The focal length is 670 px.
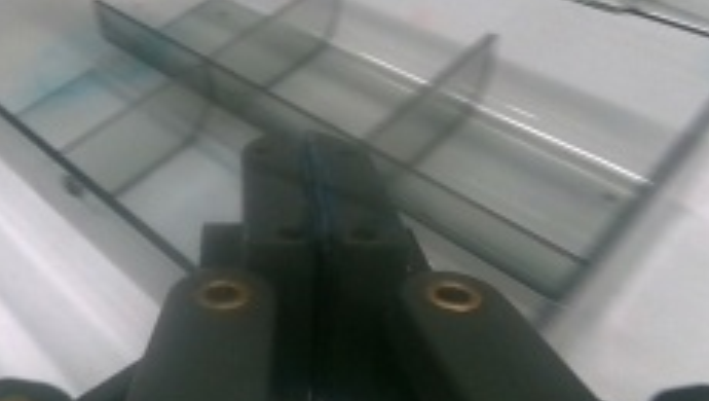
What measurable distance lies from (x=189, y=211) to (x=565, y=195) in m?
0.101

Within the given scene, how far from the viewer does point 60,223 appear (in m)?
0.182

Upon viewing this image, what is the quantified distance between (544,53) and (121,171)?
142 millimetres

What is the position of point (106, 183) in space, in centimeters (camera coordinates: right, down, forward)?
(-7.1, -0.5, 18.4)

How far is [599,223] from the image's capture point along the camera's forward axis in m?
0.182

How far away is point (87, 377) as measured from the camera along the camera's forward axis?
150 mm

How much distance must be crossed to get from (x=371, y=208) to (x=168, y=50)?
0.139 meters

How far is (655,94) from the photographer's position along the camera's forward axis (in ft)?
0.713

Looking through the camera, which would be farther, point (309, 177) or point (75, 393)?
point (75, 393)

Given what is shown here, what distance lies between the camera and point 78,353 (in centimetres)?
15.4

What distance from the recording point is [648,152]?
0.199 m

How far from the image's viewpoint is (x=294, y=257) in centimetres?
7.9

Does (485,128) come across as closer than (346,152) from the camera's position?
No

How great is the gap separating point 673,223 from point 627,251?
16 millimetres

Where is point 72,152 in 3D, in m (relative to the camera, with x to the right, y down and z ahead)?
(-0.075, -0.013, 0.168)

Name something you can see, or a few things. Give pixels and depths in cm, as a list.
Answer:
- box (272, 63): 22.0 cm

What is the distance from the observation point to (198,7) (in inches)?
10.06

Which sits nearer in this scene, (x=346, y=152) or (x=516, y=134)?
(x=346, y=152)
